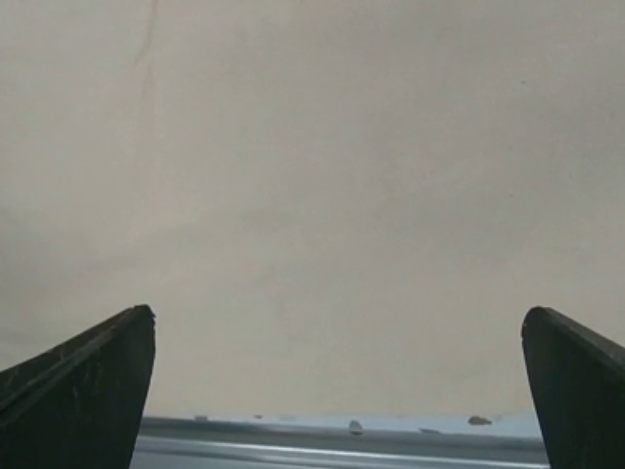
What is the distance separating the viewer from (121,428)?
5.04 inches

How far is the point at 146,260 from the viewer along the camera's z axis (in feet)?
1.225

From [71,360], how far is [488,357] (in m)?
0.267

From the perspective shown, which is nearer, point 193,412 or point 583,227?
point 583,227

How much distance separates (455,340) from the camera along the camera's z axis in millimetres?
335

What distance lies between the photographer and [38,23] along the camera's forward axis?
30.9 centimetres

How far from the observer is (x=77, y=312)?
1.374 ft

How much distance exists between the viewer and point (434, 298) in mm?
324

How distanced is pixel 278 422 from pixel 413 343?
12.3 centimetres

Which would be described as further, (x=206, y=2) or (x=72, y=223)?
(x=72, y=223)

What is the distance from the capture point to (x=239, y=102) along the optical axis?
29.8cm

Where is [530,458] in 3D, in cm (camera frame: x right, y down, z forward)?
(12.8, 13.1, 36.8)

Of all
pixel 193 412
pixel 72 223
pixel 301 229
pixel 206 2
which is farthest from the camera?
pixel 193 412

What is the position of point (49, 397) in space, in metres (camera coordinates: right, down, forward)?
(-0.039, 0.024, 0.097)

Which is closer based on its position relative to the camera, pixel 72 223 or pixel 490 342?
pixel 490 342

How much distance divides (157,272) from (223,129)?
108mm

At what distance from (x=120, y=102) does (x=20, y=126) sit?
0.222 ft

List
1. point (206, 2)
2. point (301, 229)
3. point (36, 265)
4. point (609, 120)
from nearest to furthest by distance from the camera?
point (609, 120)
point (206, 2)
point (301, 229)
point (36, 265)

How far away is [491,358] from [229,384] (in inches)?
6.63

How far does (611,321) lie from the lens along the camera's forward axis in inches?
11.77

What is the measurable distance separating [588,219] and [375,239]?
99 mm

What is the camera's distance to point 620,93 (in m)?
0.243

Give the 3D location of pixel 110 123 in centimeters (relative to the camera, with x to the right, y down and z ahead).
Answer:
(-10.1, -5.6, 32.8)
